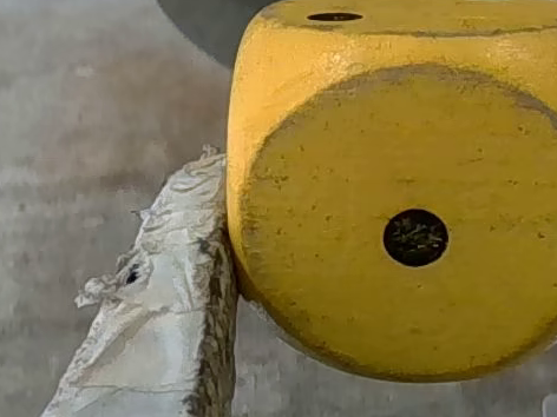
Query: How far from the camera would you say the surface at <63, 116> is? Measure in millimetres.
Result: 1096 mm.
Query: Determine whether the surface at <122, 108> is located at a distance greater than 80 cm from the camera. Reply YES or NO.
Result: YES.
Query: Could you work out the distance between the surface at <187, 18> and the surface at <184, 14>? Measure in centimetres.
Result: 1.3 cm.
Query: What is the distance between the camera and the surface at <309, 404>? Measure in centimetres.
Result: 77.5 cm.
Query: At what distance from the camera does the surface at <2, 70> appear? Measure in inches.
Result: 46.4 in.
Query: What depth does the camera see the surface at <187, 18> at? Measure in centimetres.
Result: 120.6 cm.
